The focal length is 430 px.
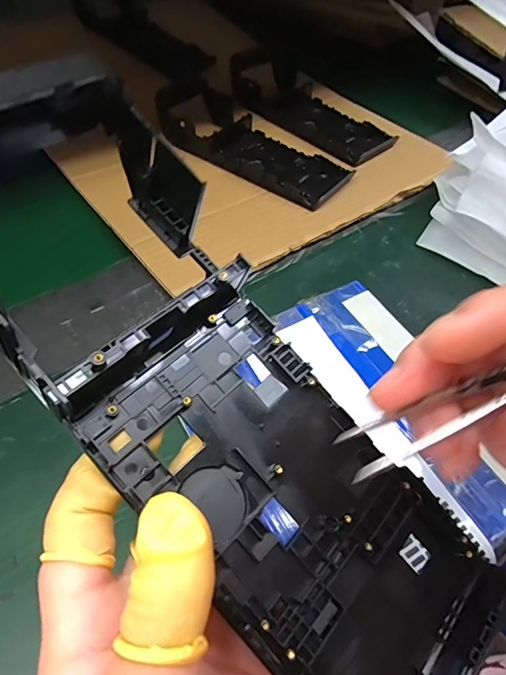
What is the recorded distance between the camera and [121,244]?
1.280 feet

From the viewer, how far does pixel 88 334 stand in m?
0.330

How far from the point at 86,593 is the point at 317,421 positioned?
86mm

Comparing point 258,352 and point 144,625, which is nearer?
point 144,625

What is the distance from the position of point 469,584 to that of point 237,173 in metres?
0.409

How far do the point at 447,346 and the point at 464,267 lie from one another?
0.349 meters

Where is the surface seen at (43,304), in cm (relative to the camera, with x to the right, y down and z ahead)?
(-16.4, -2.6, 33.9)

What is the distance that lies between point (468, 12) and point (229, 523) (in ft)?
2.272

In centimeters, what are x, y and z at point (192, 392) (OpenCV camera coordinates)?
(-2.0, 1.8, 14.4)

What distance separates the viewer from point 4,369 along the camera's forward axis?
305 millimetres

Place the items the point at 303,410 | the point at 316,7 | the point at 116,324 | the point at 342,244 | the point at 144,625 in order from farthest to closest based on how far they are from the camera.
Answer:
the point at 316,7, the point at 342,244, the point at 116,324, the point at 303,410, the point at 144,625

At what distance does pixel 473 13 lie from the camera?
552 mm

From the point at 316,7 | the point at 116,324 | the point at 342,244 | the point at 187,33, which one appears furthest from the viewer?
the point at 316,7

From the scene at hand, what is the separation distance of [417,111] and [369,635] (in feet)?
2.677

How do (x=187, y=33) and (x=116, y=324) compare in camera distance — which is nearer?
(x=116, y=324)

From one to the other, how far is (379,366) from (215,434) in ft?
0.702

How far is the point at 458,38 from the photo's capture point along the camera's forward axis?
586 mm

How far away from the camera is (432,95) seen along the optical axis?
2.295 ft

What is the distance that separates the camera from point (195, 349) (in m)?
0.150

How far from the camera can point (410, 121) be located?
2.524 feet

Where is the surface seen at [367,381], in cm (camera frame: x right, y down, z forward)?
(8.3, 3.2, 31.5)

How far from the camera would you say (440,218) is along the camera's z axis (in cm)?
41.3
